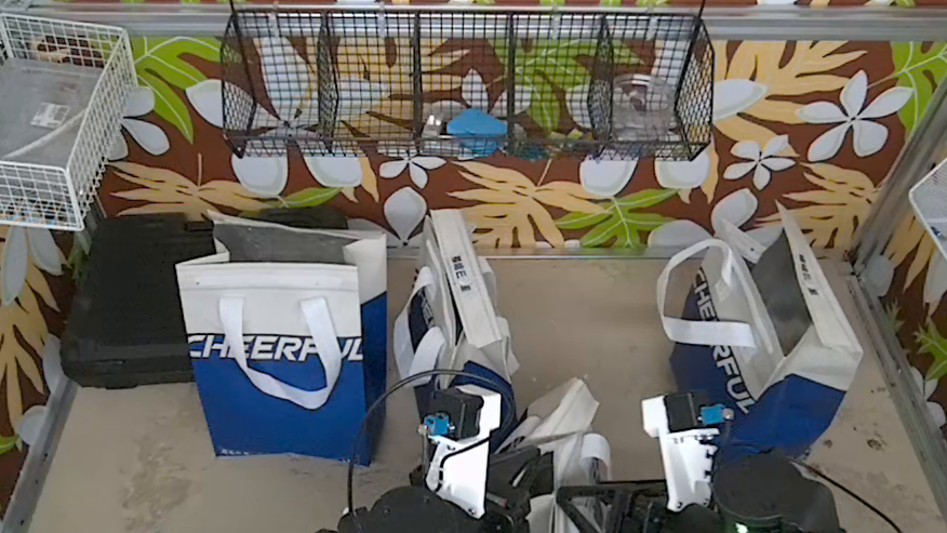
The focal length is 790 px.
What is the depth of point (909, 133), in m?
1.103
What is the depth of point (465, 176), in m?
1.161
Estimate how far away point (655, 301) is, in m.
0.927
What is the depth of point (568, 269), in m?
1.228
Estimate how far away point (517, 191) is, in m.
1.181
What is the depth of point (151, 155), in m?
1.125
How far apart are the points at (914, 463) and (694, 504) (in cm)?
56.6
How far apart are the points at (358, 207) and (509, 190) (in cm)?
23.0
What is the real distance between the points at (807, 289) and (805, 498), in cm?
38.3
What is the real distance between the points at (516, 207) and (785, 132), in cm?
39.0
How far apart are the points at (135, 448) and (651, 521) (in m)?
0.695
